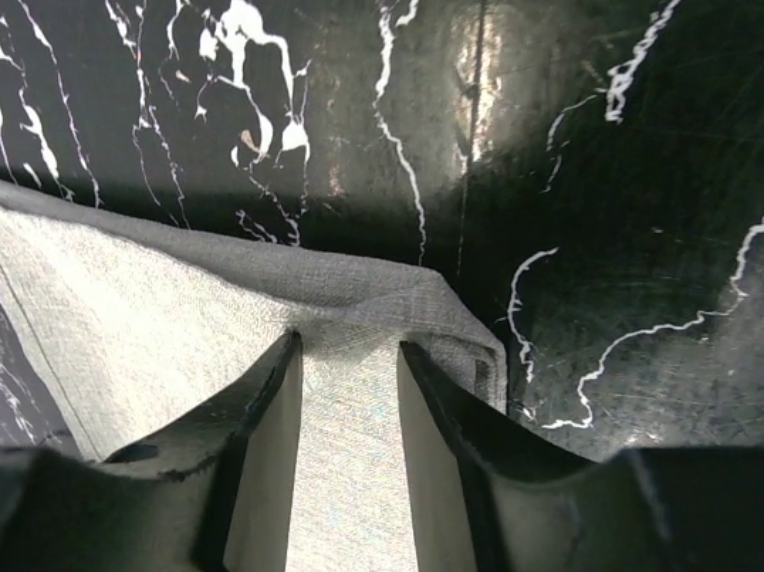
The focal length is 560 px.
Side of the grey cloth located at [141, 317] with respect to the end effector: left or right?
left
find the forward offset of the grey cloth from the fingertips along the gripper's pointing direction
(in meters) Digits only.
0.052
